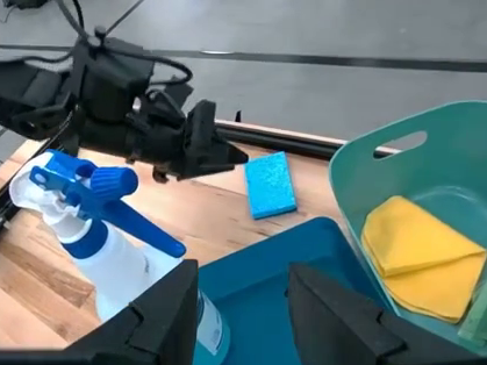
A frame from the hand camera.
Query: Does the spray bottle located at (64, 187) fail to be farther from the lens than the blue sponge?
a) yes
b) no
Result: a
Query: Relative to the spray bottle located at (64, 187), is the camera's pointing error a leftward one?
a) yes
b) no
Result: b
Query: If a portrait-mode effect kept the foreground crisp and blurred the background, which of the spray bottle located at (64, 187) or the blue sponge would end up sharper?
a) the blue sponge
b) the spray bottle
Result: b
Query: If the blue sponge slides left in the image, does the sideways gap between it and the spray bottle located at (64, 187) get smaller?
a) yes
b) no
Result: a
